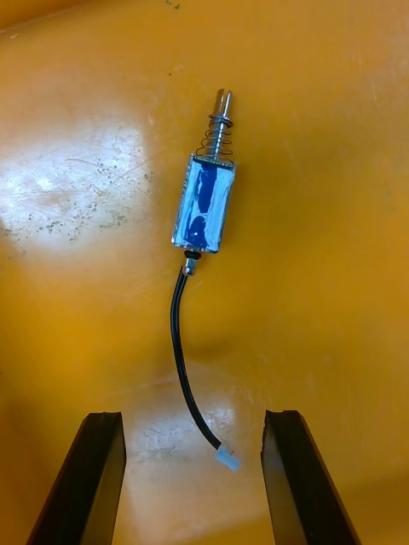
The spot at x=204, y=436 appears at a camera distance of 0.139 m.
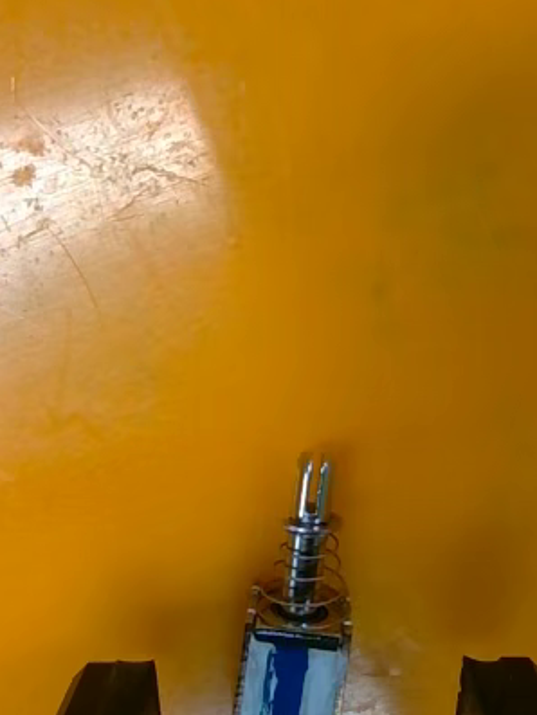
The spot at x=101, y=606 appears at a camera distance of 0.114 m.
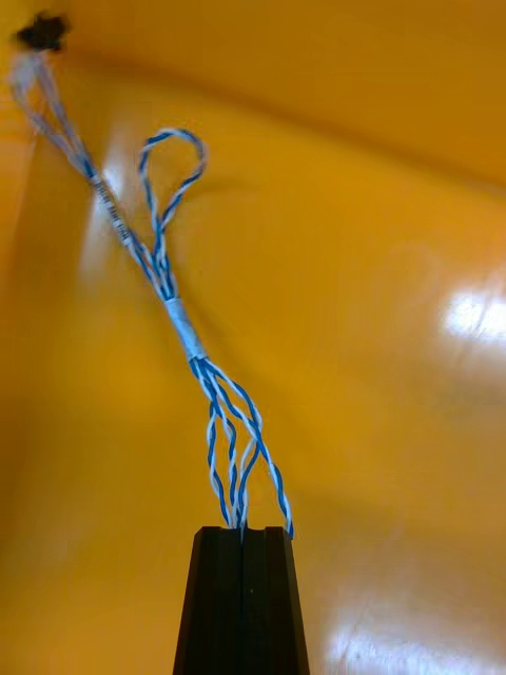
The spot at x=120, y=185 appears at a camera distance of 0.144 m.
